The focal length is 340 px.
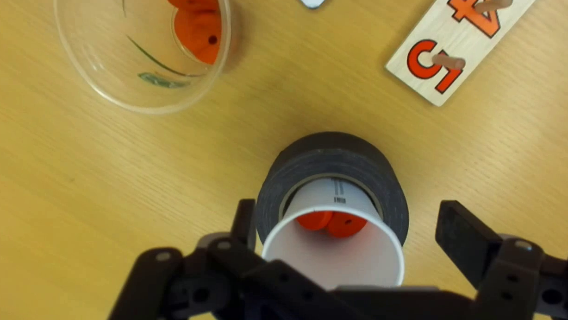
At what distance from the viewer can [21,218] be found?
371 millimetres

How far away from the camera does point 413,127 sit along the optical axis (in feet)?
0.929

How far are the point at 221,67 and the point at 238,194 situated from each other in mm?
167

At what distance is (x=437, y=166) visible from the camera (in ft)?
0.958

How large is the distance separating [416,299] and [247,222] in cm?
6.6

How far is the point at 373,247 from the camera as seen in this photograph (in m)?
0.249

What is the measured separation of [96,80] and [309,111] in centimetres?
16.1

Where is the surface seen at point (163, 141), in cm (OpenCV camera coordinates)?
(-11.2, -1.7, 31.7)

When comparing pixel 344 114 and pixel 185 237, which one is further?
pixel 185 237

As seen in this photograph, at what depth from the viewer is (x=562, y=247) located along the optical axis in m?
0.303

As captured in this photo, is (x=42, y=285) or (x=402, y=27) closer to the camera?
(x=402, y=27)

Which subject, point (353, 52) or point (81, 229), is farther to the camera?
point (81, 229)

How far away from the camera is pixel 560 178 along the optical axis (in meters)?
0.282

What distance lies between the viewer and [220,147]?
0.312 metres

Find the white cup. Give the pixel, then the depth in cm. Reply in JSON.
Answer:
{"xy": [338, 262], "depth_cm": 26.5}

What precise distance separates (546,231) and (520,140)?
91 mm

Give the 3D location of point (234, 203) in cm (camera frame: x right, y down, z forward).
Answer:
(-4.8, 4.3, 33.0)

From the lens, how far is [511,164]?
0.929 ft
